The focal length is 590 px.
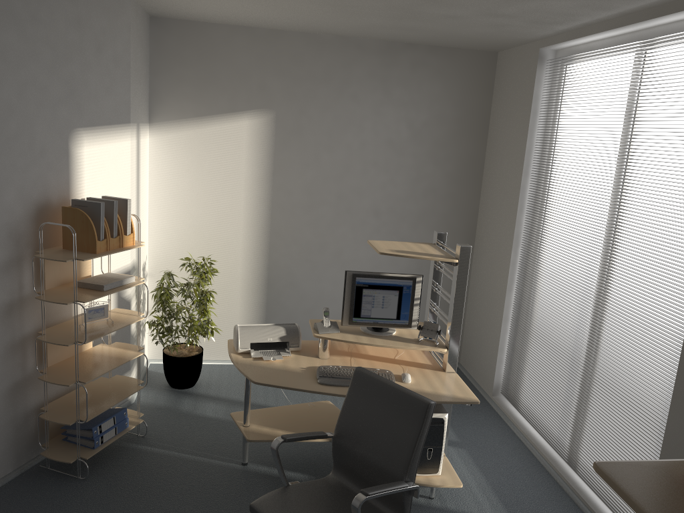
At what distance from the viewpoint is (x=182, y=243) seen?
524 centimetres

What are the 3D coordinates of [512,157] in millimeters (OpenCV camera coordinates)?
(1418, -819, 4923)

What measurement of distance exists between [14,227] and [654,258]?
3.69 metres

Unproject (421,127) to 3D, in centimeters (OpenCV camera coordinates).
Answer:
(72, -116, 534)

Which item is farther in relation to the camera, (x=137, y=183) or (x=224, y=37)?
(x=224, y=37)

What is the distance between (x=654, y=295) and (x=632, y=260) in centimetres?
29

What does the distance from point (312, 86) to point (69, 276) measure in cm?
257

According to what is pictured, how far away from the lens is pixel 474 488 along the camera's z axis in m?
3.84

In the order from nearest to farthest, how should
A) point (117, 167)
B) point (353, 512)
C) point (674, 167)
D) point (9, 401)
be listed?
point (353, 512)
point (674, 167)
point (9, 401)
point (117, 167)

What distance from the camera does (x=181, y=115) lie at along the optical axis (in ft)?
16.4

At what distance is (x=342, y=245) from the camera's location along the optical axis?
17.9 feet

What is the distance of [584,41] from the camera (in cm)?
409

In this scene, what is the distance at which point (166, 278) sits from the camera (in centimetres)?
457

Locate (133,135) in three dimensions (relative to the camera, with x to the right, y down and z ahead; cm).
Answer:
(-153, -89, 435)

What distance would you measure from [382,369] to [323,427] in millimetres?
570

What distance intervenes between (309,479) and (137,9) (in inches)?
137

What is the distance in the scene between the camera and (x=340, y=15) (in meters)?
4.17

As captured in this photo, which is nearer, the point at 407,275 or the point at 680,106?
the point at 680,106

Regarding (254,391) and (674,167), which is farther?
(254,391)

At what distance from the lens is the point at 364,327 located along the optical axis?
159 inches

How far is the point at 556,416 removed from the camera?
165 inches

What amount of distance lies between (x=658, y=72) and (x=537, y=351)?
2120 mm

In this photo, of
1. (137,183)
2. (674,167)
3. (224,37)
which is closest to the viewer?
(674,167)
